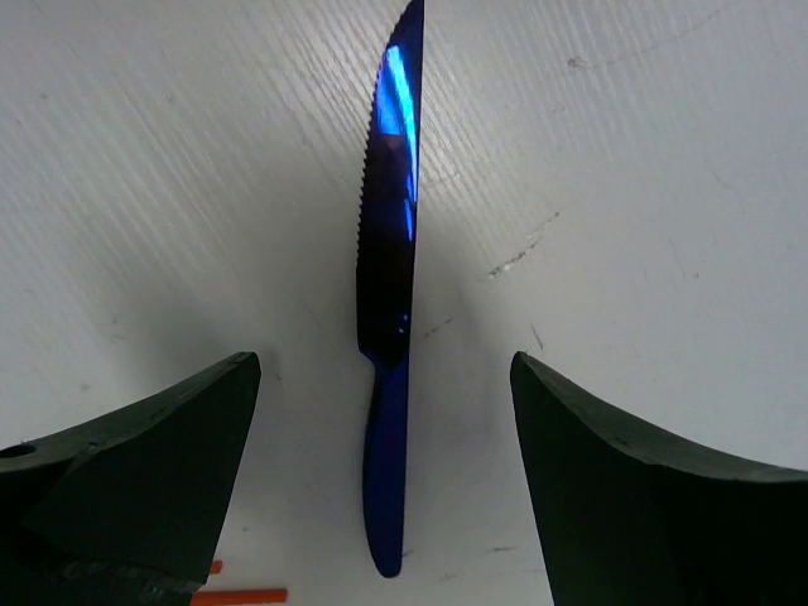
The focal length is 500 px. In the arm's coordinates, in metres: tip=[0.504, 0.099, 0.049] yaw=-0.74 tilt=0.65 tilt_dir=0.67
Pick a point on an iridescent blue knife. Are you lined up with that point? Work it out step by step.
Iridescent blue knife: at (385, 261)
Spot straight below the gripper: (377, 336)
Offset right in the image ≈ 0.004 m
Offset up in the image ≈ 0.027 m
Image right, in the arm's axes = (cos(yaw), sin(yaw)) = (cos(-0.74), sin(-0.74)) = (0.738, -0.674)
Image up, in the arm's axes = (-sin(yaw), cos(yaw)) = (0.674, 0.738)
Move = offset right * image right + offset up * image up = 0.004 * (0.738, -0.674) + 0.027 * (0.674, 0.738) = (0.021, 0.017) m
New position = tip + move = (0.504, 0.099) + (0.021, 0.017) = (0.525, 0.116) m
Distance to move = sqrt(0.021^2 + 0.017^2) = 0.027 m
Lined up (within 0.02 m)? 0.027 >= 0.02, so no
